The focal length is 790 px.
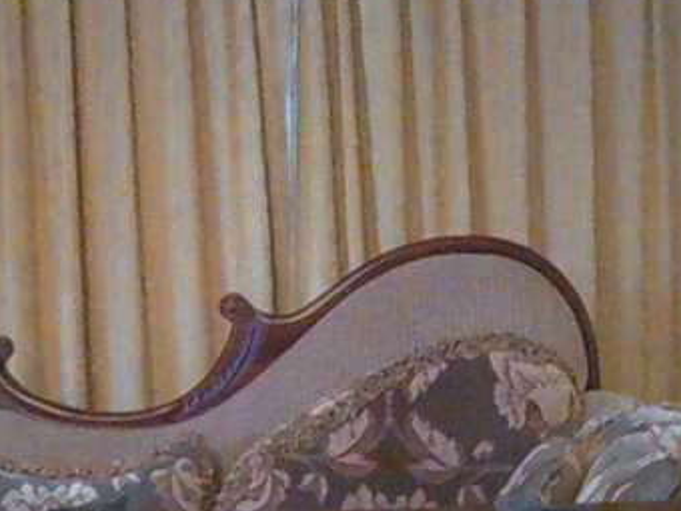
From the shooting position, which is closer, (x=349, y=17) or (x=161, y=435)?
(x=161, y=435)

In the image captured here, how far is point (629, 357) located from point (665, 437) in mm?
1131

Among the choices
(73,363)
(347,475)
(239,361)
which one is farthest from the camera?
(73,363)

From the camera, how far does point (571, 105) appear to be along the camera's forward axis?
2.37m

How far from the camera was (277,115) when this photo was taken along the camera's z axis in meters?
2.30

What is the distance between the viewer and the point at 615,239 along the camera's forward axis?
2.37 m

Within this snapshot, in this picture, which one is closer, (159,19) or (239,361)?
(239,361)

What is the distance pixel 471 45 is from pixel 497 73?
0.11m

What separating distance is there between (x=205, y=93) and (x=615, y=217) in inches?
49.13

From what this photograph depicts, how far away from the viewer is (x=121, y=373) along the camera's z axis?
225.5 centimetres

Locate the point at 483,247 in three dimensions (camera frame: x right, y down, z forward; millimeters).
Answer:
(316, -14, 1784)

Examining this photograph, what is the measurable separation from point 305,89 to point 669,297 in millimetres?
1235

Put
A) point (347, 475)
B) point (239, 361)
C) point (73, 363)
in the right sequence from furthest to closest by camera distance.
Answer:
1. point (73, 363)
2. point (239, 361)
3. point (347, 475)

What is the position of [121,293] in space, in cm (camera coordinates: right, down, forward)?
(-64.4, 11.2, 225.7)

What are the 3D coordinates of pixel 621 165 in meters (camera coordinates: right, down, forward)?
(0.813, -0.256, 2.378)

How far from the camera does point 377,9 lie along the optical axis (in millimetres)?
2359

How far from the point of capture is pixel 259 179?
226.5 centimetres

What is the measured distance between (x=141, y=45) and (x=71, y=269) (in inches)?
26.92

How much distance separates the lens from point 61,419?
172.1 cm

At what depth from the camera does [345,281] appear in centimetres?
179.7

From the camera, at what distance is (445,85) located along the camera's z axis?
7.749ft

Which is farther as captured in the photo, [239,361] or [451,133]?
[451,133]

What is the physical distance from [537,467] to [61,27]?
6.057 ft
